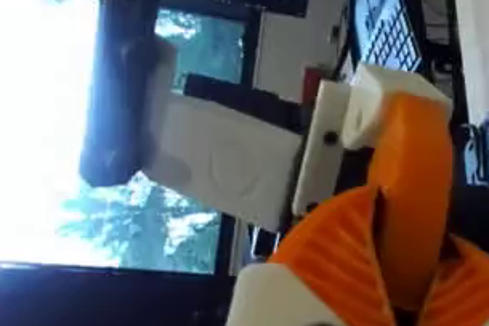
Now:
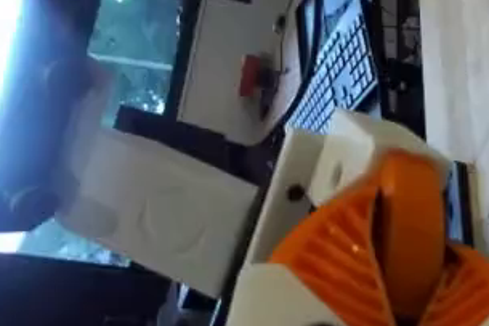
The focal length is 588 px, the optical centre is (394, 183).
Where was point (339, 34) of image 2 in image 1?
[383, 22]
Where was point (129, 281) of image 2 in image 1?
[214, 287]
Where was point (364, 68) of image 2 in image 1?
[408, 48]
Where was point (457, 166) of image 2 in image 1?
out of view
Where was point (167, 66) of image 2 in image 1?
hidden
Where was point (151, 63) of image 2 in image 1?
hidden
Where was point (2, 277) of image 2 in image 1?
[102, 288]
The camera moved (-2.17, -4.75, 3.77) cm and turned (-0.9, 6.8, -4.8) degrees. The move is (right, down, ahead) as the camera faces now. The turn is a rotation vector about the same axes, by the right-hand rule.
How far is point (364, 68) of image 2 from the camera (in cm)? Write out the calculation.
Same point in image 1: (408, 48)
Lens distortion: small
Corrected for the turn = (408, 48) rotated by (0.9, -6.8, 4.8) degrees = (350, 37)
Disparity in y = 37 - 68 = -31 px
Pixels from centre = 37 - 183 = -146 px
Depth = (focal length × move down - pixels from centre × move ahead) / disparity = (588 × (-4.75) - (-146) × 3.77) / (-31) = (-2793 - (-550.42)) / (-31) = -2242.58 / (-31) = 72.3 cm
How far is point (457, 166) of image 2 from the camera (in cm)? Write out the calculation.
Same point in image 1: out of view, so can't triangulate
Depth by eye ≈ 49.5 cm
